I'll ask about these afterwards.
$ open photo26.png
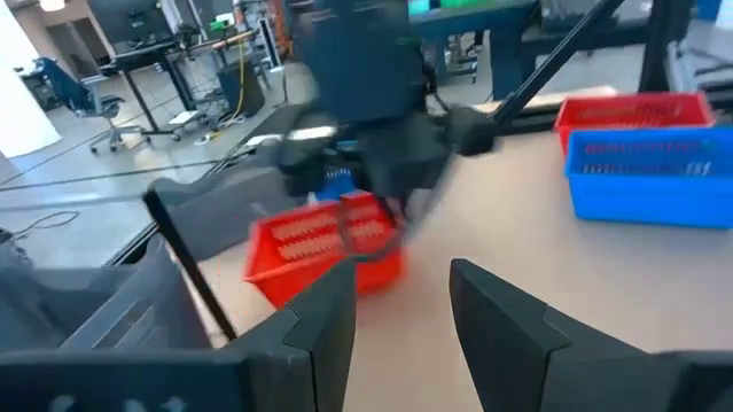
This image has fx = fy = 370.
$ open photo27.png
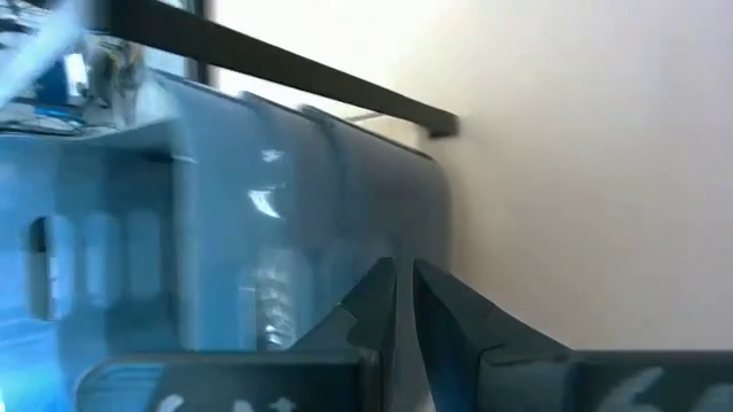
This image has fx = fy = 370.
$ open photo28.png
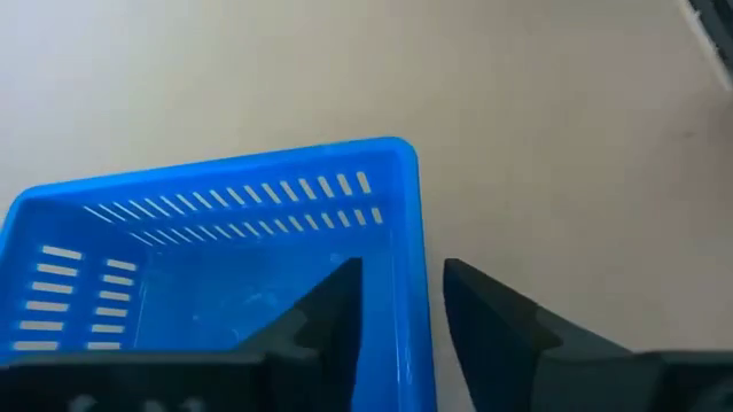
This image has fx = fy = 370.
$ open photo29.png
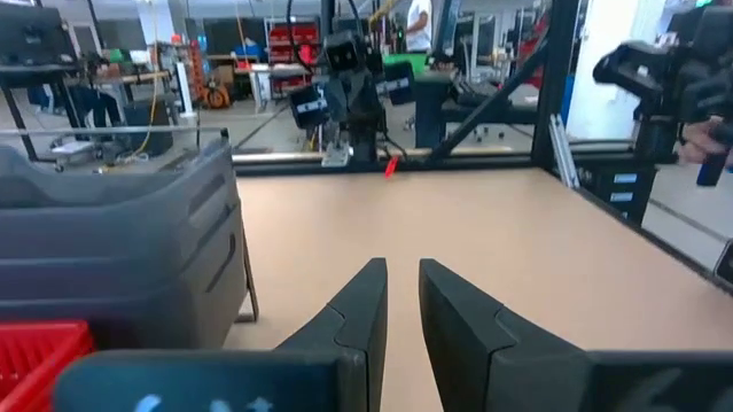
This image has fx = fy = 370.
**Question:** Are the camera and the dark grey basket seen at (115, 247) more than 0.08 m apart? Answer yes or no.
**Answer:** Yes.

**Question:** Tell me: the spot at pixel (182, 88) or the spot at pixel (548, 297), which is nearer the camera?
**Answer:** The spot at pixel (548, 297).

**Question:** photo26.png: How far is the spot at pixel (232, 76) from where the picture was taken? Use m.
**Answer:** 3.970 m.

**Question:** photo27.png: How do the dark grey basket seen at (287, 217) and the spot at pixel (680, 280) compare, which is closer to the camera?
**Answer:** The dark grey basket seen at (287, 217).

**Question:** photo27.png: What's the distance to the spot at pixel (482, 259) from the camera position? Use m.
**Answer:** 0.212 m.

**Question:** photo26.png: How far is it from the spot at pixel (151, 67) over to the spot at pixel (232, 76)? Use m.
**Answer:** 0.984 m.

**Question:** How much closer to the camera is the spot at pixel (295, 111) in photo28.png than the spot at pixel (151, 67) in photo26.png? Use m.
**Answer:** 3.935 m.

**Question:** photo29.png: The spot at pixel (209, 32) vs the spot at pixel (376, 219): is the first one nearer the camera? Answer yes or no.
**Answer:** No.

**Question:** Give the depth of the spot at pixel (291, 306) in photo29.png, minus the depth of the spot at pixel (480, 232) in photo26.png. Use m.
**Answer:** -0.106 m.

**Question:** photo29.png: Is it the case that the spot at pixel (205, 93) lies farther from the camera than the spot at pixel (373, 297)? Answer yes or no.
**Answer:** Yes.

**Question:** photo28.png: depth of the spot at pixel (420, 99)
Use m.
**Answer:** 0.188 m.

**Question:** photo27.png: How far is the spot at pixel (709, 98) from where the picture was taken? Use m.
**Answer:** 0.150 m.

